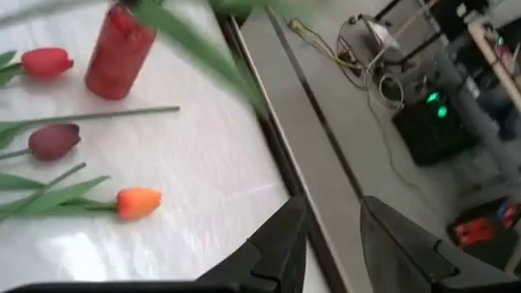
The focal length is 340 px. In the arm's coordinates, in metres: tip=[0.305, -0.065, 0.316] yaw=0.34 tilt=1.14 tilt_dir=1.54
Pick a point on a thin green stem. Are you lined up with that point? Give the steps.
Thin green stem: pixel (80, 167)
Going straight down, the gripper lands: below the image
Error right in the image ≈ -0.080 m
Error up in the image ≈ 0.161 m
Image right, in the arm's axes = (cos(yaw), sin(yaw)) = (cos(0.34), sin(0.34)) = (0.943, 0.333)
Image up, in the arm's axes = (-sin(yaw), cos(yaw)) = (-0.333, 0.943)
Move = error right × image right + error up × image up = -0.080 × (0.943, 0.333) + 0.161 × (-0.333, 0.943) = (-0.129, 0.125) m
Target = tip + move = (0.305, -0.065) + (-0.129, 0.125) = (0.176, 0.060) m
Distance to move = √((-0.129)² + 0.125²) = 0.180 m
Lined up (within 0.02 m)? 0.180 ≥ 0.02, so no
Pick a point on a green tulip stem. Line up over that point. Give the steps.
Green tulip stem: pixel (22, 152)
Going straight down, the gripper lands: below the image
Error right in the image ≈ -0.131 m
Error up in the image ≈ 0.155 m
Image right, in the arm's axes = (cos(yaw), sin(yaw)) = (cos(0.34), sin(0.34)) = (0.943, 0.333)
Image up, in the arm's axes = (-sin(yaw), cos(yaw)) = (-0.333, 0.943)
Move = error right × image right + error up × image up = -0.131 × (0.943, 0.333) + 0.155 × (-0.333, 0.943) = (-0.175, 0.103) m
Target = tip + move = (0.305, -0.065) + (-0.175, 0.103) = (0.130, 0.038) m
Distance to move = √((-0.175)² + 0.103²) = 0.203 m
Lined up before moving (within 0.02 m)? 0.203 ≥ 0.02, so no
